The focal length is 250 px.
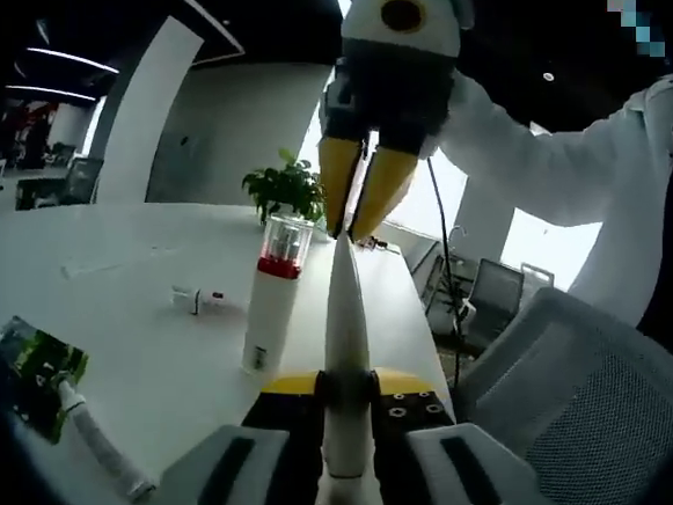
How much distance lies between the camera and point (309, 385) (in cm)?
9.0

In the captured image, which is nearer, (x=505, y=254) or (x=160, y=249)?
(x=160, y=249)

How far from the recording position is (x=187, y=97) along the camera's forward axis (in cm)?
266.6

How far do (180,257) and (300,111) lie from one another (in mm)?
2574

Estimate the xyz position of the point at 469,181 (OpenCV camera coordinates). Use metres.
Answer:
(1.340, -0.733, 2.129)

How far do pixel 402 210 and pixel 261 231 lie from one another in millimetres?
1802

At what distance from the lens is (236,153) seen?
103.17 inches

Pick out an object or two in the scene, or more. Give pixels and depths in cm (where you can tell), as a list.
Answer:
- white squeeze tube (346, 310): 11.3 cm
- white bottle (269, 299): 19.9 cm
- small tube (200, 295): 28.7 cm
- white table (148, 328): 21.6 cm
- long tube (100, 445)
- green packet (35, 368)

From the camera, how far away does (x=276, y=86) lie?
8.027ft

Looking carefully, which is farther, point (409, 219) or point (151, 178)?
point (151, 178)

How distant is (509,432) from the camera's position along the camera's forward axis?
0.537ft

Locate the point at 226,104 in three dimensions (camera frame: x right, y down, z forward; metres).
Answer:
(-1.497, -1.968, 2.576)

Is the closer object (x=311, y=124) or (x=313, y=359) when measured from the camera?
(x=313, y=359)

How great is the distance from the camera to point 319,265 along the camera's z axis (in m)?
0.70

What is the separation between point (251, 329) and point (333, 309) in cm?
12.9

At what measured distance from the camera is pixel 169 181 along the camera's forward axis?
9.272 ft

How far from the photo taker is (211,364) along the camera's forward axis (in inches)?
8.35

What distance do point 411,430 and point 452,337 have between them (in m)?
2.39
